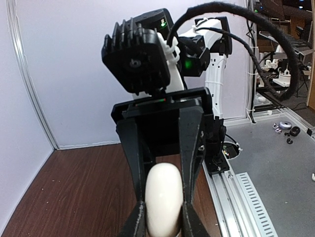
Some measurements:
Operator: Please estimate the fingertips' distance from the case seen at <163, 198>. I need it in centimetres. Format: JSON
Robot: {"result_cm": 1.5}
